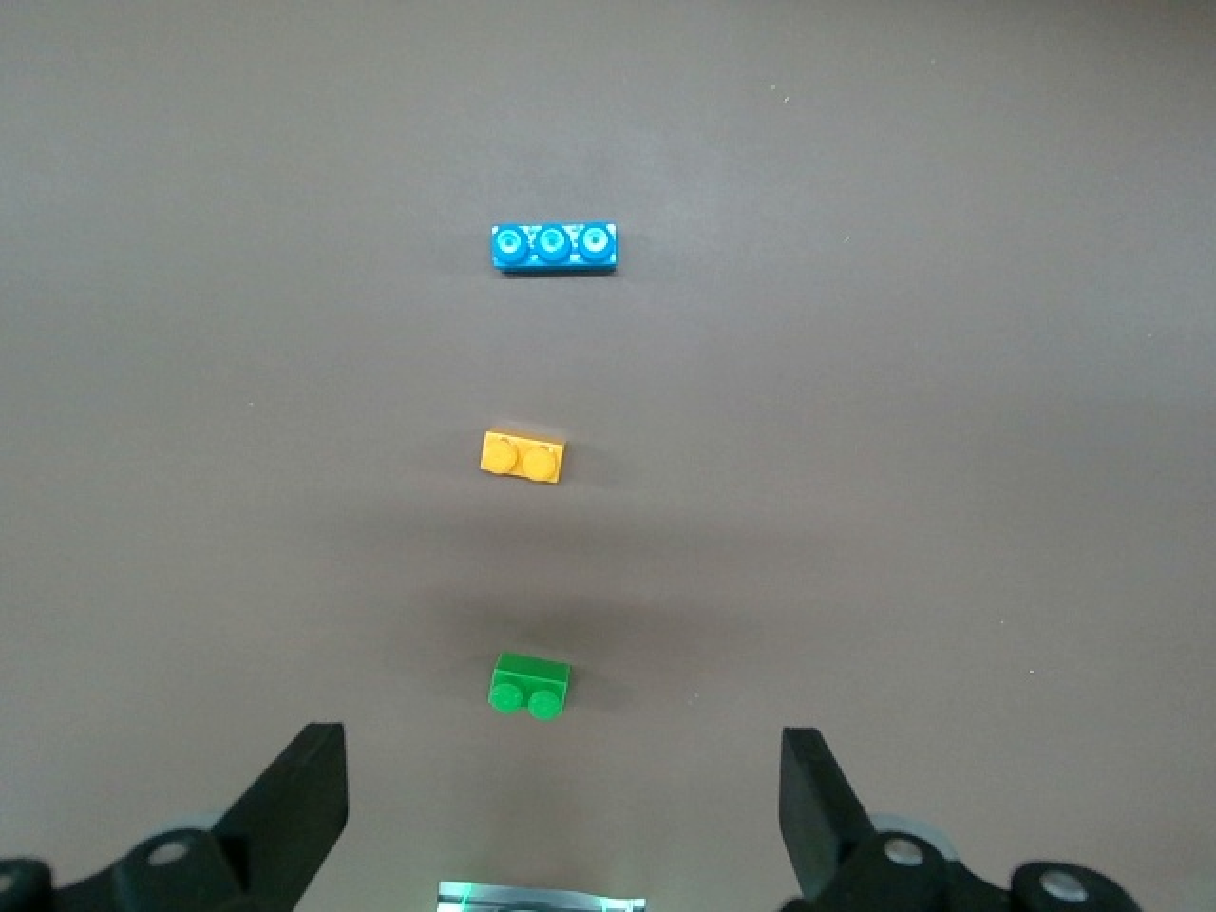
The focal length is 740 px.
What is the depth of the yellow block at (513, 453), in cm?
57.9
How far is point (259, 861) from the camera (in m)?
0.117
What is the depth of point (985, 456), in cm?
62.3
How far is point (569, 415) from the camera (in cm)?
61.5
